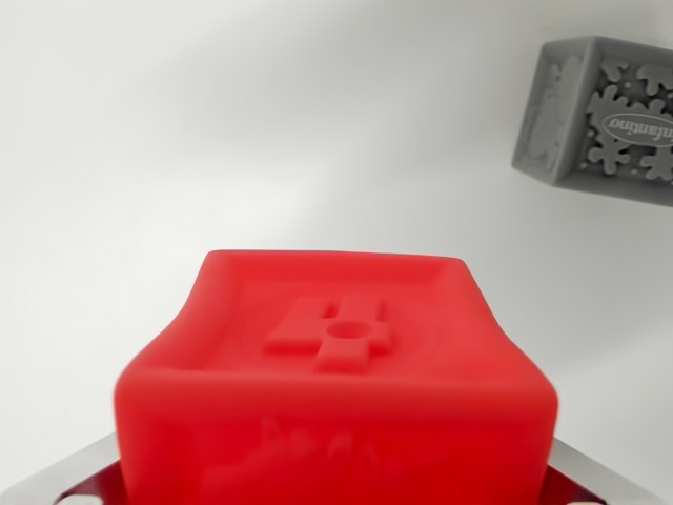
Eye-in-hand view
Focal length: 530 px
extra camera distance the spot at 72,436 compared to the spot at 303,204 = 39mm
distance to the spot at 64,377 minus distance to the spot at 408,268 = 174mm
depth at the spot at 141,85 = 241mm
the spot at 508,315 observed depth = 272mm
the spot at 636,343 depth estimate = 277mm
